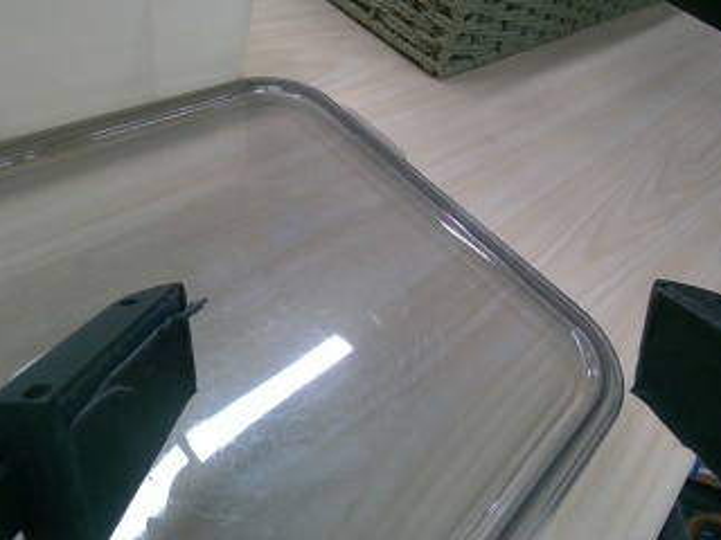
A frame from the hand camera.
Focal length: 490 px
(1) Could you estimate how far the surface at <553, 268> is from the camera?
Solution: Approximately 8.1 inches.
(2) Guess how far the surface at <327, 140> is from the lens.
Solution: The surface at <327, 140> sits about 8.8 inches away.
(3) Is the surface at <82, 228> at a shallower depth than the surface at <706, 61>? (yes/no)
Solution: Yes
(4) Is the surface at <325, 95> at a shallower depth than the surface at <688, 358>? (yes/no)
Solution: No
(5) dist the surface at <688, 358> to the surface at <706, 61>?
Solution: Estimated: 17.5 inches.
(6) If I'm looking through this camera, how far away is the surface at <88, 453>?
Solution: Somewhere near 2.4 inches.
